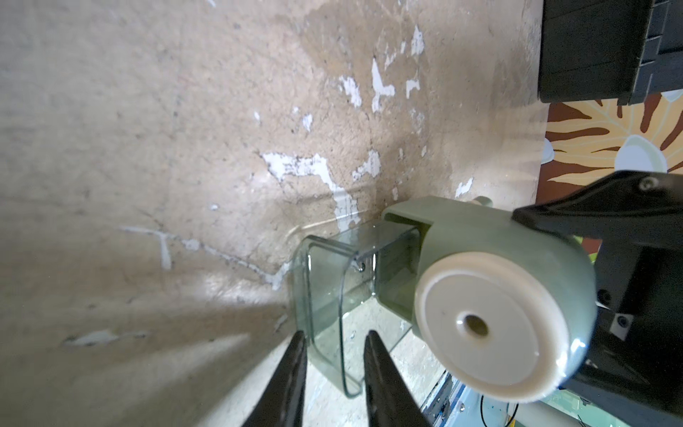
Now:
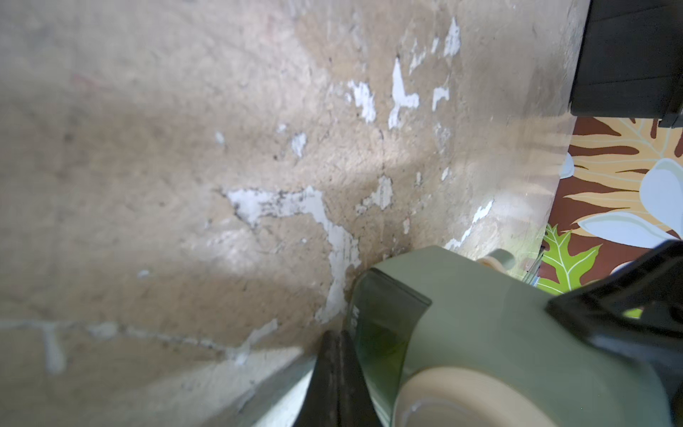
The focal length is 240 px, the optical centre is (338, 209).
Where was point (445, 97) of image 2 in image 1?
[416, 87]
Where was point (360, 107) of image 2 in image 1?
[349, 95]
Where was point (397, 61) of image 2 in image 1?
[374, 60]
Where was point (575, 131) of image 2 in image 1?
[550, 119]
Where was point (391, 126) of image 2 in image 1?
[374, 110]
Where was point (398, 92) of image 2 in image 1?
[377, 84]
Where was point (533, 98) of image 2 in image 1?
[499, 87]
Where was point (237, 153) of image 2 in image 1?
[267, 127]
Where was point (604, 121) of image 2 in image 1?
[574, 106]
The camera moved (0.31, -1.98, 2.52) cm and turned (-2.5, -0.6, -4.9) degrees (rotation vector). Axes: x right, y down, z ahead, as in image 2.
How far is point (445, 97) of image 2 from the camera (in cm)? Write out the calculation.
In image 1: (416, 87)
Lens distortion: small, but non-square pixels can throw off triangulation
Estimated depth: about 11.5 cm
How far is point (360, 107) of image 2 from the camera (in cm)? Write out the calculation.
In image 1: (349, 95)
Lens distortion: small, but non-square pixels can throw off triangulation
Estimated depth: about 8.0 cm
